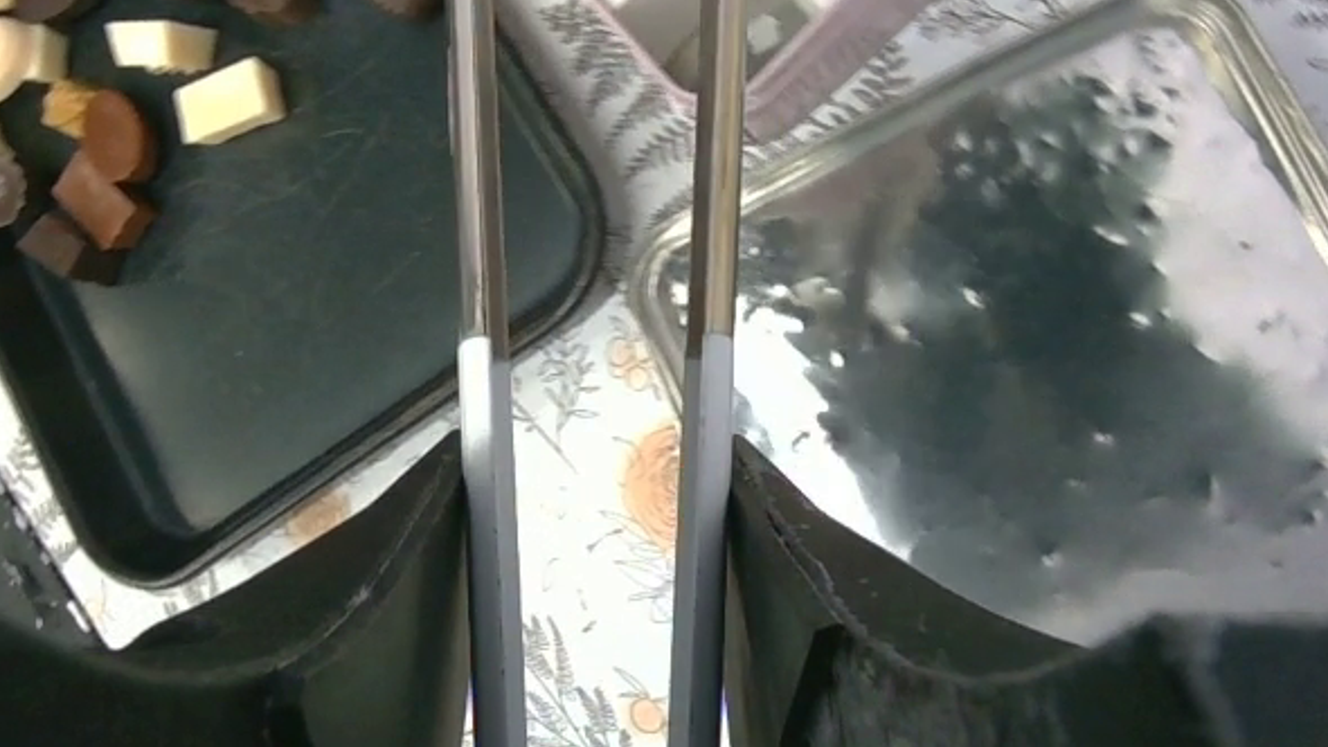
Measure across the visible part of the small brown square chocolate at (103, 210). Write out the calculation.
True size ≈ 3.8 cm
Edges: (61, 175), (139, 240)
Size in the image = √((139 − 61)² + (240 − 175)²) = 102 px
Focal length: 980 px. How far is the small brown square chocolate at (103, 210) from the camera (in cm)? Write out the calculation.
Depth = focal length × true size / size in the image = 980 × 3.8 / 102 = 36.5 cm
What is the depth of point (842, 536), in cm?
9.9
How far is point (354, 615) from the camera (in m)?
0.078
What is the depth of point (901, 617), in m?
0.078
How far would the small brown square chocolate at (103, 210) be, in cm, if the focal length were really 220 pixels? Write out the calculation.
Depth = focal length × true size / size in the image = 220 × 3.8 / 102 = 8.2 cm
